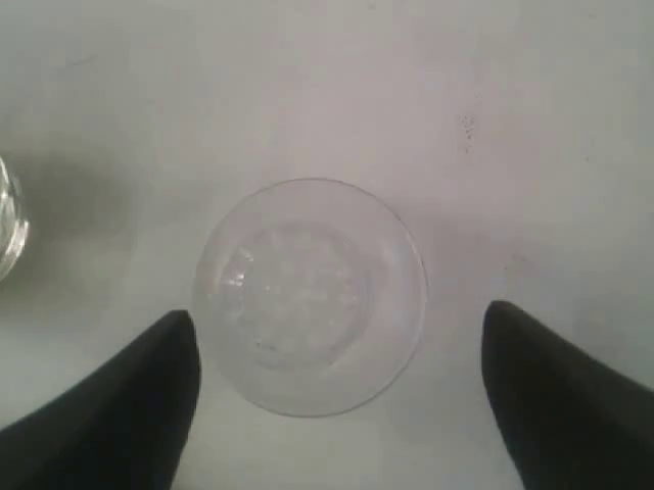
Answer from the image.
[request] How far away does the spot at (97,253) sit from the point where this was shot? Tell me briefly.
[reply] It's roughly 8.4 inches from the lens.
[request] depth check: the spot at (60,68) vs the spot at (449,404), which is farther
Tell me briefly.
[reply] The farther one is the spot at (60,68).
[request] What is the true 3D distance from the spot at (60,68) to the spot at (97,253)? Tell me briefly.
[reply] Just about 3.4 inches.
[request] what depth is the spot at (165,252) at
Tell me briefly.
[reply] It's 8.3 inches away.
